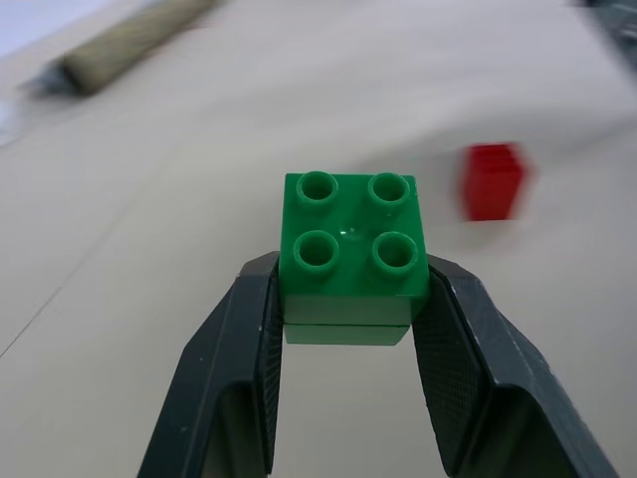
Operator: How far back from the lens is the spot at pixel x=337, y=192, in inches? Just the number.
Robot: 3.5
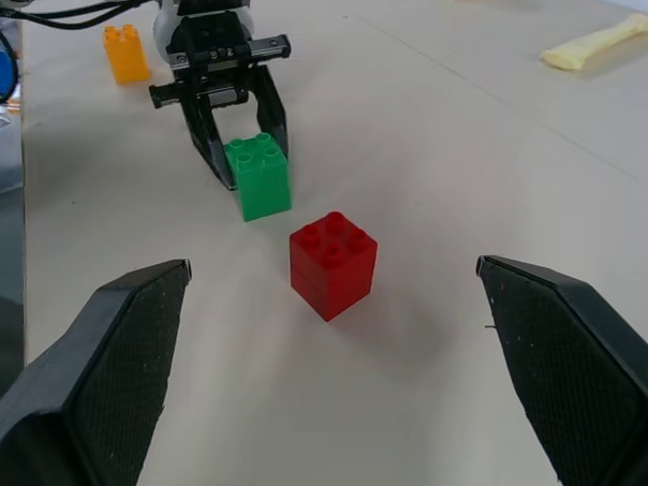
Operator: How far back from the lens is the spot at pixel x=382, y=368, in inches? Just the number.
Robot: 7.5
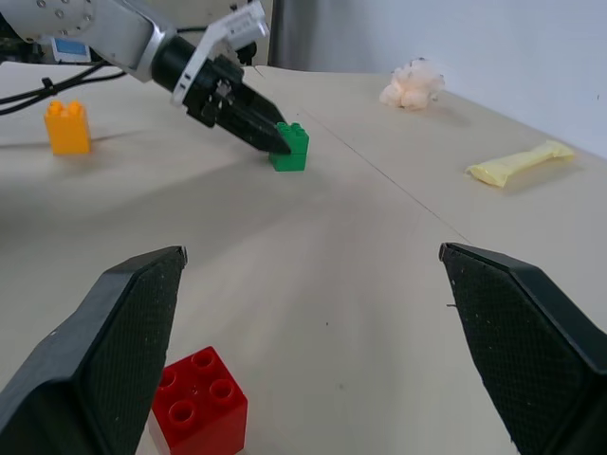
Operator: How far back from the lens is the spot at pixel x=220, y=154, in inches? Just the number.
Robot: 15.6
